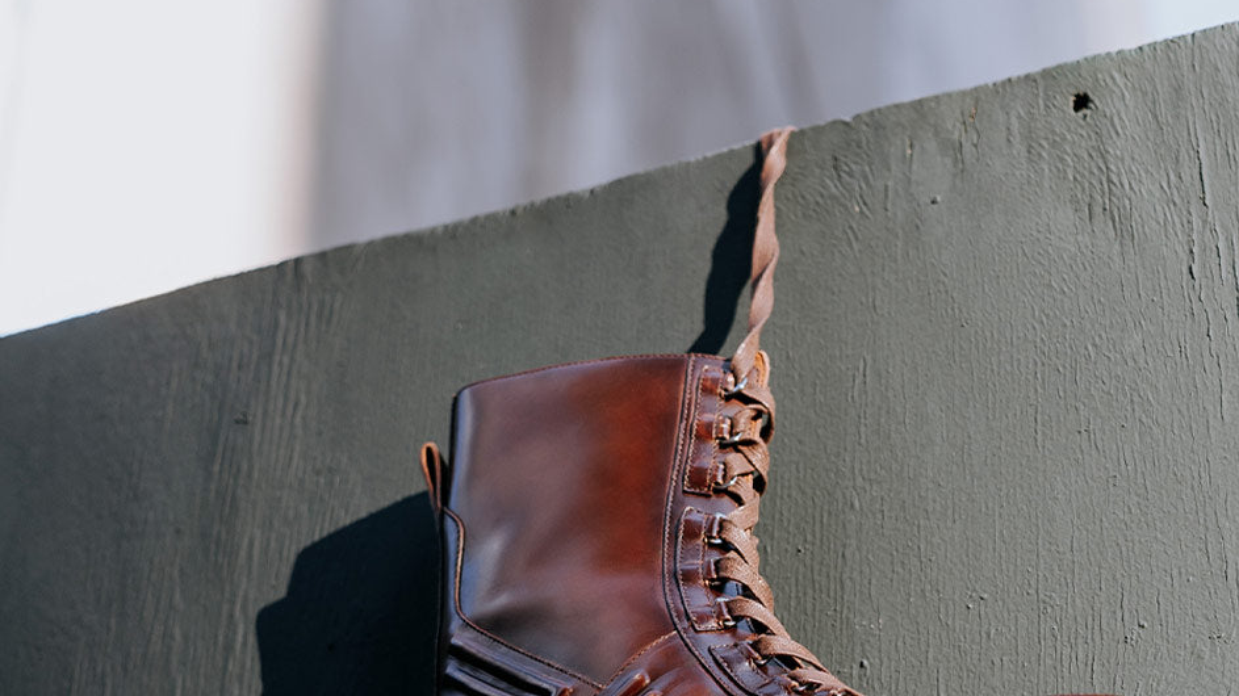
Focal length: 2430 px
Question: Could you work out the distance between the beige shoelace @ <756, 460> and the boot shaft @ <565, 506>?
Answer: approx 7.6 cm

Question: What's the depth of the beige shoelace in this frame?
Answer: Looks like 90.0 cm.

Question: depth from camera for the dangling lace end
Answer: I'd estimate 99.1 cm.

Question: For this image, determine the depth of the boot shaft.
Answer: 87.4 cm or so.

Question: Does the surface at <1160, 683> lie beyond 70 cm of the camera?
Answer: yes

